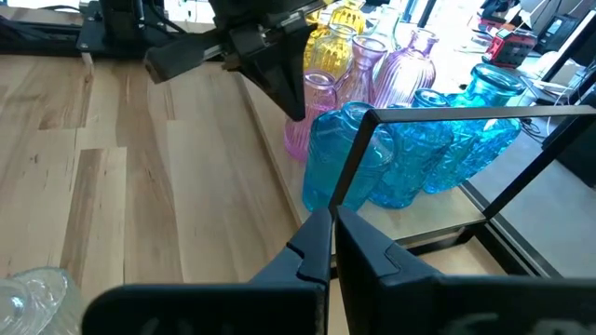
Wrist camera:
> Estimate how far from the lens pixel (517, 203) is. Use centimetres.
188.5cm.
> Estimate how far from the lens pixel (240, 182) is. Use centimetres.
34.4cm.
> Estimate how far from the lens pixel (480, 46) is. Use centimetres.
394.9cm.
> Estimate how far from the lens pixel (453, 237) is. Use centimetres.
34.9cm.
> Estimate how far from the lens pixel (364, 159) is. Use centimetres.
22.1cm.
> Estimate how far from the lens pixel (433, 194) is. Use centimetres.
32.6cm.
